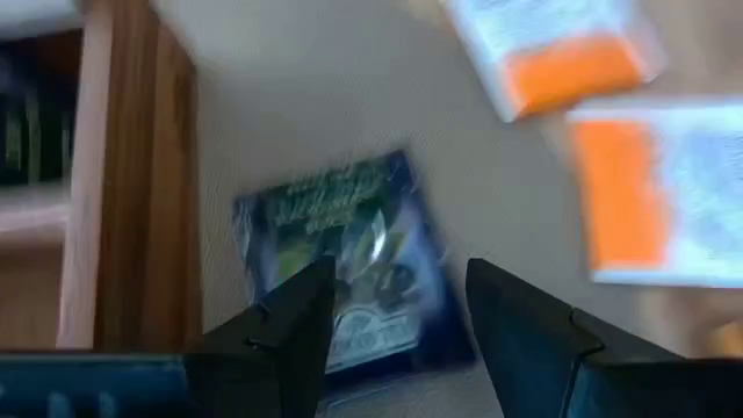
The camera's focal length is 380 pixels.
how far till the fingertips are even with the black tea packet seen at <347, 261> 18 mm or so.
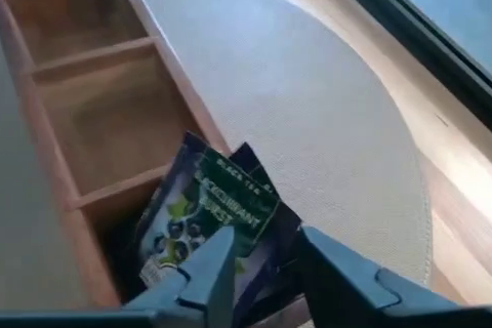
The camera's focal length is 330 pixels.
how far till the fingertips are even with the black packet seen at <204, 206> 16 mm or so.
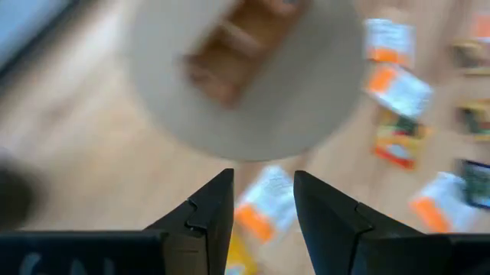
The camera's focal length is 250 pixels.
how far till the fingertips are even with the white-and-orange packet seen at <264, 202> 173 mm or so.
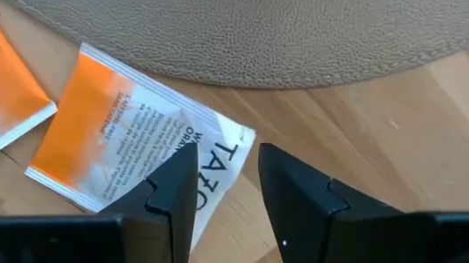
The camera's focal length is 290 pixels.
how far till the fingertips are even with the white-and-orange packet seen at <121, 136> 18 mm or so.
